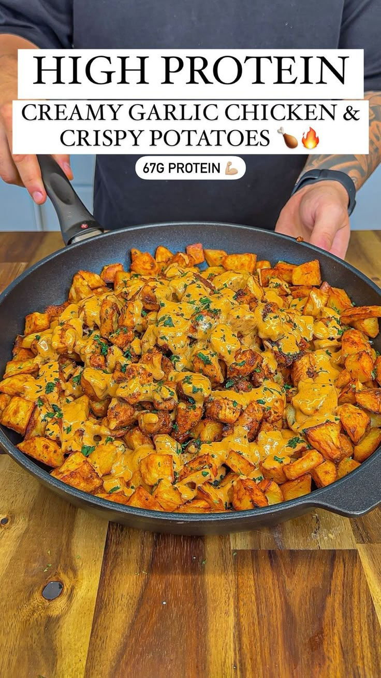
Question: Which has the larger depth value, the diced potato at x=78, y=473 or the black wristwatch at x=330, y=177? Use a full sentence.
Answer: Of the two, the diced potato at x=78, y=473 and the black wristwatch at x=330, y=177, the farther is the black wristwatch.

Question: Please estimate the real-world length of the diced potato at x=78, y=473, taking its longest visible dimension. (Unit: metres) Use a full sentence.
Answer: The true length of the diced potato at x=78, y=473, not its pixel size, is 0.034 m.

Question: what depth is the skillet handle at x=67, y=203 at
(Unit: metres) Use a full sentence.
Answer: The distance between the camera and the skillet handle at x=67, y=203 comes out to 0.829 m.

Question: Would the diced potato at x=78, y=473 make it through a 0.01 m-wide passage? Reply YES or NO.
Answer: NO

Question: What is the true 3D distance from the diced potato at x=78, y=473 to the skillet handle at x=67, y=203, in metres? Use a full sentence.
Answer: From the diced potato at x=78, y=473 to the skillet handle at x=67, y=203 it is 0.328 m.

